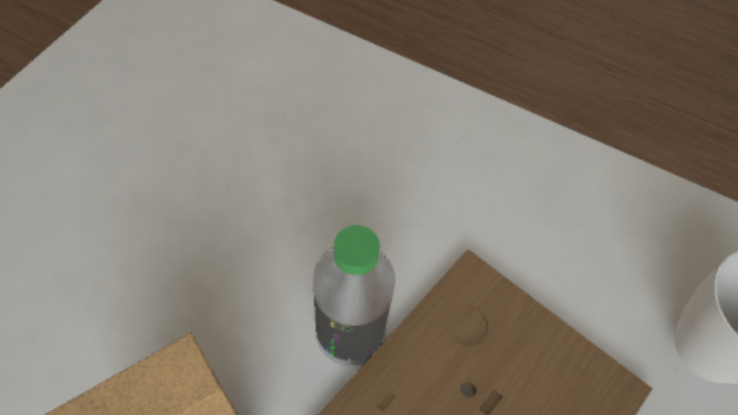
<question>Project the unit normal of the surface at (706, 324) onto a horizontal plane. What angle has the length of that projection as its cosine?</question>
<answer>roughly 5°</answer>
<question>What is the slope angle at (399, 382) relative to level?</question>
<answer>roughly 0°</answer>
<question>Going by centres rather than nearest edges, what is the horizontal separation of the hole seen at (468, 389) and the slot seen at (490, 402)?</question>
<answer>roughly 20 mm</answer>
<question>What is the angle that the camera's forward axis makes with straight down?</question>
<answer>roughly 31°</answer>
